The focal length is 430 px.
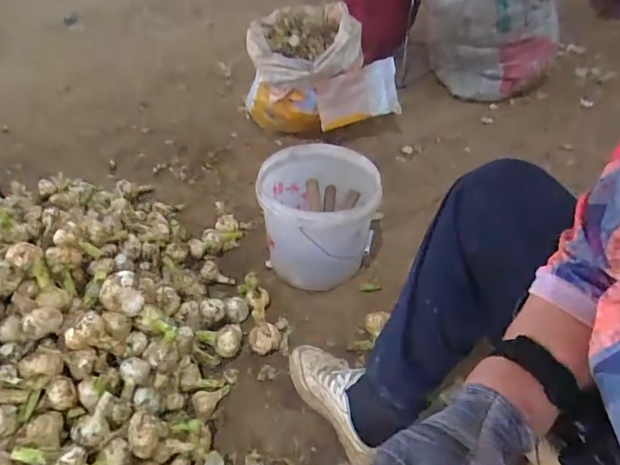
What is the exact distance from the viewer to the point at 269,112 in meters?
1.222

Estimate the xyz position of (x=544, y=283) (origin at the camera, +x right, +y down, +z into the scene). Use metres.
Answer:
(0.204, 0.045, 0.388)

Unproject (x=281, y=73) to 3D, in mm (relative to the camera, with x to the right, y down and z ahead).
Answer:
(-74, -406, 1076)

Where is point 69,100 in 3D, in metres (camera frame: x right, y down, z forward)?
(-0.910, -0.499, 1.544)

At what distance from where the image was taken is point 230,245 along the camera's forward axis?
3.257 feet

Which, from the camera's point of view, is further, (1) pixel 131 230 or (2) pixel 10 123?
(2) pixel 10 123

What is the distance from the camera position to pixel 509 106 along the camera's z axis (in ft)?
4.547

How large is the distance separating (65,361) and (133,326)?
0.122 meters

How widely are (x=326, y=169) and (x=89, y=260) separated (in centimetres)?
51.6

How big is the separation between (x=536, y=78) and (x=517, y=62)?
0.108 metres

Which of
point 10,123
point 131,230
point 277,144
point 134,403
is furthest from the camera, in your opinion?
point 10,123

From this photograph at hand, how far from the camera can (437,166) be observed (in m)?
1.198

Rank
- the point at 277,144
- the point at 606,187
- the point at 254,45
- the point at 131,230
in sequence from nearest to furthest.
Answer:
the point at 606,187, the point at 131,230, the point at 254,45, the point at 277,144

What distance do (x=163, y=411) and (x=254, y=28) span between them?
932 millimetres

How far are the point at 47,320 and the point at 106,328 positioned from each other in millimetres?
87

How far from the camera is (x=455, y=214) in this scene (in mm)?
571

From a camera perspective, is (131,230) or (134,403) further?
(131,230)

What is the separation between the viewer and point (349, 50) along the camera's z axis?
1096mm

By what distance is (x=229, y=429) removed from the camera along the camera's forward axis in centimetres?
69.8

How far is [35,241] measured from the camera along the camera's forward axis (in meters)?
0.763

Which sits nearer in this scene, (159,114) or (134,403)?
(134,403)

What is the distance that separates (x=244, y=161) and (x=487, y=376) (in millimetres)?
997

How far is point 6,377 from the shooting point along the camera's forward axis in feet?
1.884
